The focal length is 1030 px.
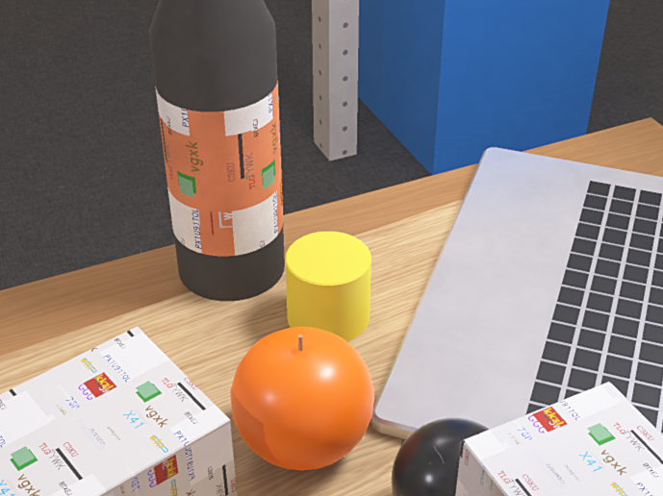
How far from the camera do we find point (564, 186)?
2.603 ft

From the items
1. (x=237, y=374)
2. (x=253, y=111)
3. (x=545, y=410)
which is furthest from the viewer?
(x=253, y=111)

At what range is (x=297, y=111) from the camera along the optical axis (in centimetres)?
228.6

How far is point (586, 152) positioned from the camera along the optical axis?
0.86 meters

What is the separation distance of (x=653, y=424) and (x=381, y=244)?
0.788ft

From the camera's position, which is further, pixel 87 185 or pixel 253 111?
pixel 87 185

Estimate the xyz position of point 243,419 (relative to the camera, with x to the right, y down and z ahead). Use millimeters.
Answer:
(-48, 94, 561)

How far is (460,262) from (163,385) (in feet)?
0.83

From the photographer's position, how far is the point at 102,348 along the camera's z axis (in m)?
0.58

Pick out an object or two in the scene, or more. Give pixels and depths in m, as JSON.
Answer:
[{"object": "cylinder", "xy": [328, 284], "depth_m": 0.641}, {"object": "laptop", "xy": [557, 301], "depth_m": 0.688}]

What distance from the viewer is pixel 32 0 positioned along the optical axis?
274.7 cm

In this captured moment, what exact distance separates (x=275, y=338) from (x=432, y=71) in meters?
1.46

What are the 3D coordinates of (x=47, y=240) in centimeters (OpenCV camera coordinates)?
(-53.1, -1.4, 192.2)

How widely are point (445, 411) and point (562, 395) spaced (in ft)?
0.24

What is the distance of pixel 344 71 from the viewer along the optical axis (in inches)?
79.19

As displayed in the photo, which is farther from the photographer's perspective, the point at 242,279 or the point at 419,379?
the point at 242,279

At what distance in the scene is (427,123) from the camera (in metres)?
2.04

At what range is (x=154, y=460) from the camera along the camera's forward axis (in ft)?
1.69
